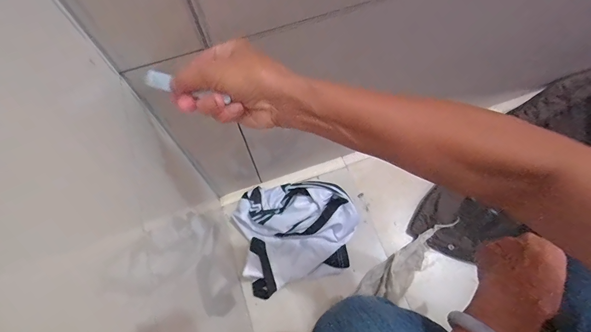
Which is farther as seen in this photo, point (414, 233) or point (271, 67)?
point (414, 233)

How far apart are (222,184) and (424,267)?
0.450 metres

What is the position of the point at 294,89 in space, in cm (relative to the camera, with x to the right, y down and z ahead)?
(-0.1, -6.3, 25.7)

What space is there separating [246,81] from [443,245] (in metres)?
0.548

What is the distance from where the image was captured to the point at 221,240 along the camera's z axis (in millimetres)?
639

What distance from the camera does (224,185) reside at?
69.1cm

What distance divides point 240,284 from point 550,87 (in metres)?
0.824

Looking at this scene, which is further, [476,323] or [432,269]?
[432,269]

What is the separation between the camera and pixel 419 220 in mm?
643

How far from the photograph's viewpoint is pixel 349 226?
0.607 metres

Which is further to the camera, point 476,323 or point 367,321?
point 367,321

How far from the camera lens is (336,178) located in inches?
27.38

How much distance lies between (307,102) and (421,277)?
1.651ft

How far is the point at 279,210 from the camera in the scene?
0.624 meters

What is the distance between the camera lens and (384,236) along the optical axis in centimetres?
66.4

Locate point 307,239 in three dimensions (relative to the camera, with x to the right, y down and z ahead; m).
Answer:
(0.023, 0.142, 0.607)

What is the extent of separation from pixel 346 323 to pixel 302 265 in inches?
11.61

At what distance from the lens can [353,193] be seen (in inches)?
27.06

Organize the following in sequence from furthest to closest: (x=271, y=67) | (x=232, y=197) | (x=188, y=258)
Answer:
(x=232, y=197) > (x=188, y=258) > (x=271, y=67)

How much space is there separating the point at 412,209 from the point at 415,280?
13.8 centimetres

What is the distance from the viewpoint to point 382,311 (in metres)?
0.316

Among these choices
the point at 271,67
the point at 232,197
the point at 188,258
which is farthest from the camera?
the point at 232,197

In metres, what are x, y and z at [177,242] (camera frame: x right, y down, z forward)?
(-0.224, 0.145, 0.598)
